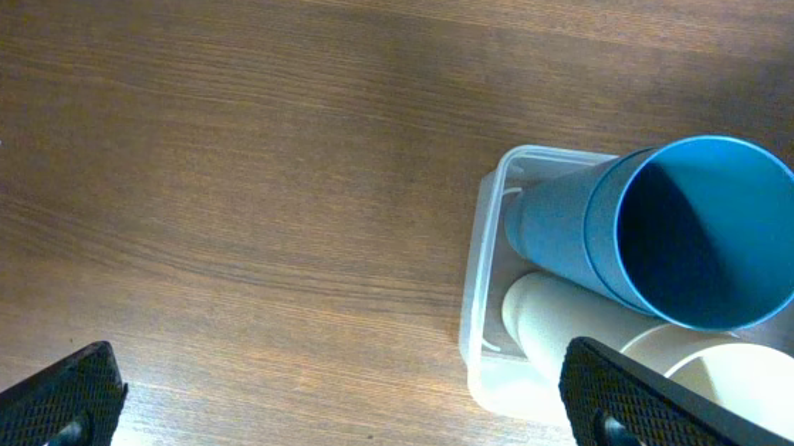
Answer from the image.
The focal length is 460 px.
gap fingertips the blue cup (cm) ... 28.4
